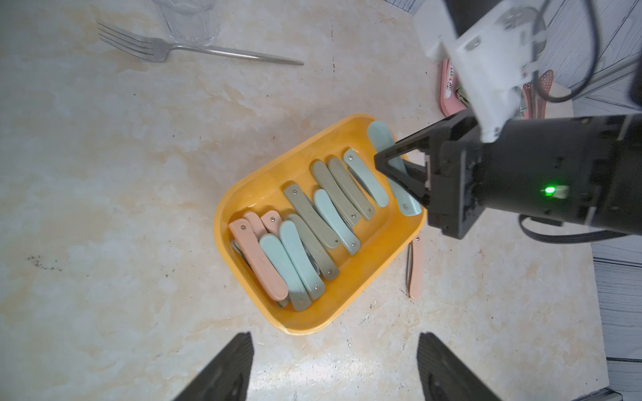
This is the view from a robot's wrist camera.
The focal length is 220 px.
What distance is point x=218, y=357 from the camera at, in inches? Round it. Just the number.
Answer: 3
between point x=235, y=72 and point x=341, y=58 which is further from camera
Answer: point x=341, y=58
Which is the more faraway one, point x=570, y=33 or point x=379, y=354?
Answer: point x=570, y=33
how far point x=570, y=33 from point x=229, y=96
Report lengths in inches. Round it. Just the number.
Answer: 30
